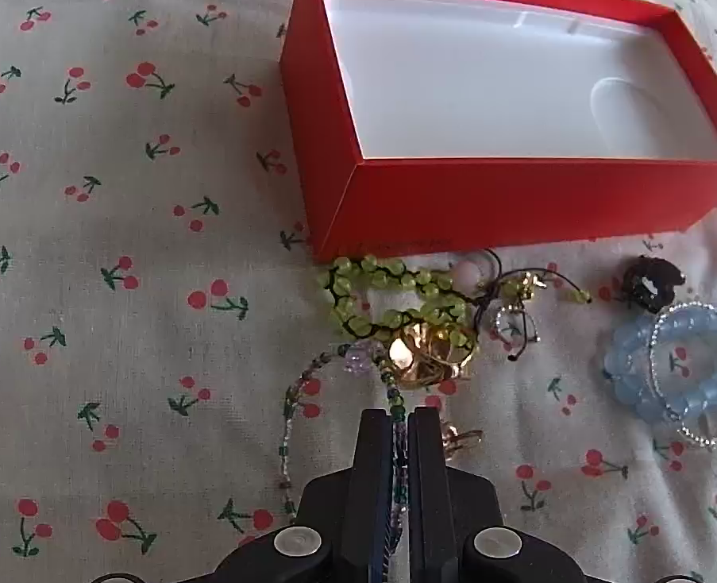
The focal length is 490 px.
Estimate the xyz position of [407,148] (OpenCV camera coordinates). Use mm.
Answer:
(15, -44, 178)

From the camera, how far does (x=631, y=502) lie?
0.180 m

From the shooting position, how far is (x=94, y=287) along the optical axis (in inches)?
6.81

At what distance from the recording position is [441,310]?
0.651 ft

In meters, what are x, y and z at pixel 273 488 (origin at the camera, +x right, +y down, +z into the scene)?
(-0.026, 0.058, 0.164)

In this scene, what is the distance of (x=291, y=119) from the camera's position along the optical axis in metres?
0.210

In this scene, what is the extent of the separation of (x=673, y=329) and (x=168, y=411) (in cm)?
19.8

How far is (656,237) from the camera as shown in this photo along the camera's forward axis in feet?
0.789

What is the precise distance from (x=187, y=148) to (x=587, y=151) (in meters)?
0.146

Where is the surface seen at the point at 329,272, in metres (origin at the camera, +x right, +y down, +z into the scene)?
(-0.010, -0.006, 0.193)

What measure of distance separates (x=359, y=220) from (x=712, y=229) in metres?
0.187

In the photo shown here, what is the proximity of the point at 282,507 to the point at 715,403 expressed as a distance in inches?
7.00

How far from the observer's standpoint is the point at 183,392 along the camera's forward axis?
6.67 inches

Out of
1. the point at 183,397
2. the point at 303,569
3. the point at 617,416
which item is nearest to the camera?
the point at 303,569

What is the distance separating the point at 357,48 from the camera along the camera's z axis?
0.614ft

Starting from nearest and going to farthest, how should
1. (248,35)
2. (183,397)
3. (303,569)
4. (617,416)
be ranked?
(303,569), (183,397), (617,416), (248,35)

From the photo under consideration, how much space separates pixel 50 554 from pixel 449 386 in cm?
13.8

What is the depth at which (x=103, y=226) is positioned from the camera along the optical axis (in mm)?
179

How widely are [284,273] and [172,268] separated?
0.037 m

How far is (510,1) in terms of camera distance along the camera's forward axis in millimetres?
212

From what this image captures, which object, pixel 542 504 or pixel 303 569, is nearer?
pixel 303 569

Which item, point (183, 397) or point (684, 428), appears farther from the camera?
point (684, 428)
